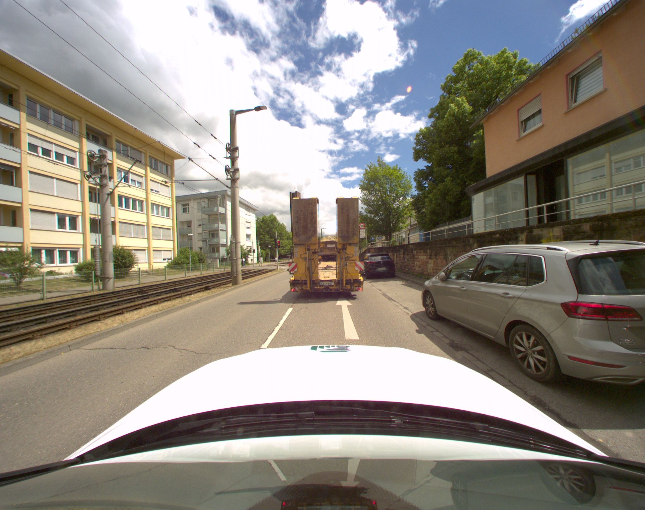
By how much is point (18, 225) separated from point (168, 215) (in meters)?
13.7

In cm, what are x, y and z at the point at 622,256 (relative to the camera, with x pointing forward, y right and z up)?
(238, 291, -3)

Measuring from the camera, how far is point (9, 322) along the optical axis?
7054 millimetres

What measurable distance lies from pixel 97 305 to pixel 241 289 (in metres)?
4.85

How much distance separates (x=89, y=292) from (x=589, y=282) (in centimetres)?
1832

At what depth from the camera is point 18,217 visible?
16406 millimetres

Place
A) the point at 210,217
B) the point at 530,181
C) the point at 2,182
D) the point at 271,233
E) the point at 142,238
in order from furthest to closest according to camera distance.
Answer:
the point at 271,233, the point at 210,217, the point at 142,238, the point at 2,182, the point at 530,181

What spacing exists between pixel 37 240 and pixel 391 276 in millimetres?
24719

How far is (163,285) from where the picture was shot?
16231 millimetres

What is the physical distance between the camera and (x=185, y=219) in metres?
47.8

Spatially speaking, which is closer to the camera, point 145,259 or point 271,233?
point 145,259

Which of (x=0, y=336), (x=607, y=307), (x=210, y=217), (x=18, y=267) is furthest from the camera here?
(x=210, y=217)

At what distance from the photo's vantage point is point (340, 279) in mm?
8236

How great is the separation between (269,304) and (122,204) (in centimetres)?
2546

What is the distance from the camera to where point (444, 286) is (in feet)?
15.4

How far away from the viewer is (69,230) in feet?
63.1

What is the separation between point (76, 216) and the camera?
19.7 metres

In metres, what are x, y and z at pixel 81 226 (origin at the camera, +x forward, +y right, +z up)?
(20.03, -20.38, 2.22)

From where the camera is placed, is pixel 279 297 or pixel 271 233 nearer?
pixel 279 297

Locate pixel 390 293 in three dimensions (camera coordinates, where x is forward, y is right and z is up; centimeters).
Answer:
(898, 236, -148)

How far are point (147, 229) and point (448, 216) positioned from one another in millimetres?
29483

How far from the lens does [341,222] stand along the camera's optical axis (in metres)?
8.29

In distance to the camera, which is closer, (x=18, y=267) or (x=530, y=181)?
(x=530, y=181)
